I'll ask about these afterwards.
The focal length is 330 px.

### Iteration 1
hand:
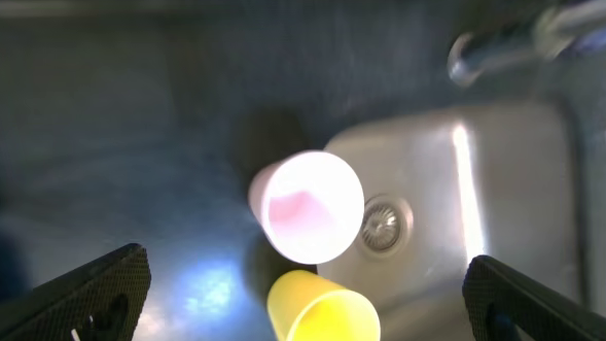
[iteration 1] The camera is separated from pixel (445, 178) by 42.1cm.
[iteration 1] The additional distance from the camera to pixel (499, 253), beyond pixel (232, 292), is 16.4cm.

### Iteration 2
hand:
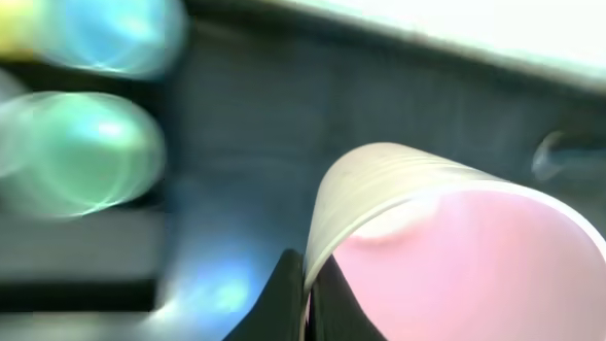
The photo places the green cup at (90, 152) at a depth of 22.3cm.
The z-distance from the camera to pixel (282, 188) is 35.4cm.
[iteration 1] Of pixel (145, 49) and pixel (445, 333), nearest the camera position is pixel (145, 49).
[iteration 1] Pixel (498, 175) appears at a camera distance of 46.5cm.

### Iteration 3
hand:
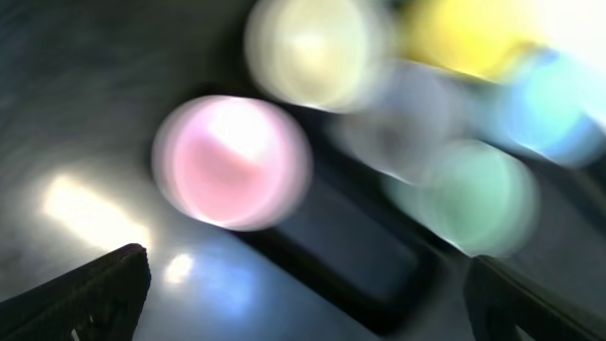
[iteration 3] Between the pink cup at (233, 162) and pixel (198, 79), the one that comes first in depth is the pink cup at (233, 162).
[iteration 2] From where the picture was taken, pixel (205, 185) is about 32.3cm away.

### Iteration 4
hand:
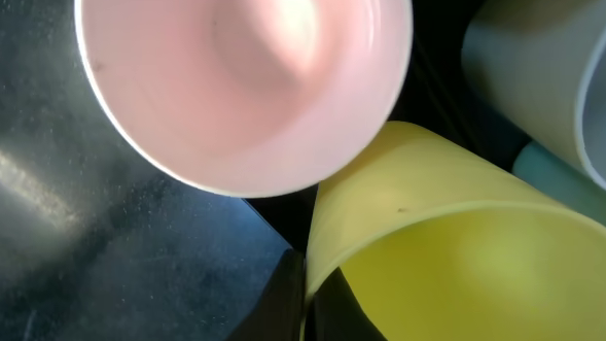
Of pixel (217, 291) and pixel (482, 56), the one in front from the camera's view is pixel (482, 56).
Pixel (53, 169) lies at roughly 17.1cm from the camera.
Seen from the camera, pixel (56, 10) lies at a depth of 14.4cm.
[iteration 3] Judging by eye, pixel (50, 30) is 23.7cm from the camera.

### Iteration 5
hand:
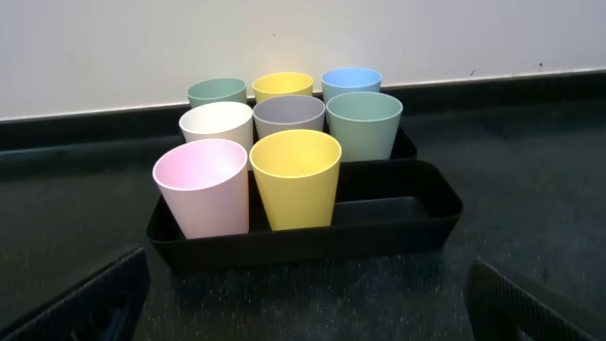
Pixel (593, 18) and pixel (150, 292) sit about 63.3cm from each other.

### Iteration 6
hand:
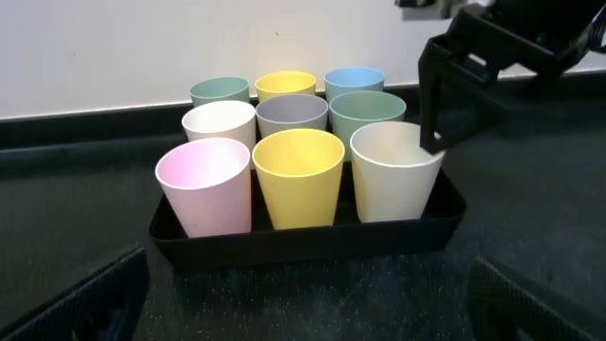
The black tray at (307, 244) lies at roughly 27.4cm from the camera.
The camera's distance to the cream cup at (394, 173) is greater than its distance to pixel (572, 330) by 18.6cm.
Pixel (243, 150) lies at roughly 28.0cm from the camera.
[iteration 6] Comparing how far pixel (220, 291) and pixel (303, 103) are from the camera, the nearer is pixel (220, 291).
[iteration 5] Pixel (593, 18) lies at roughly 46.5cm from the camera.
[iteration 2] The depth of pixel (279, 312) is 6.6cm.
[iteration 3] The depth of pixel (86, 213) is 25.1cm.
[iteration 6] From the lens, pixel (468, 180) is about 37.2cm away.
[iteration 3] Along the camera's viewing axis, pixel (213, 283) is 28.2cm out.
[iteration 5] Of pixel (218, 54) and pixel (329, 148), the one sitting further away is pixel (218, 54).
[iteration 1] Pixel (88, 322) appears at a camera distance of 7.2cm.
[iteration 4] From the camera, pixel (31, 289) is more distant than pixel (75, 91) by 4.0cm.
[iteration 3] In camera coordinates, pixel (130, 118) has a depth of 25.6cm.
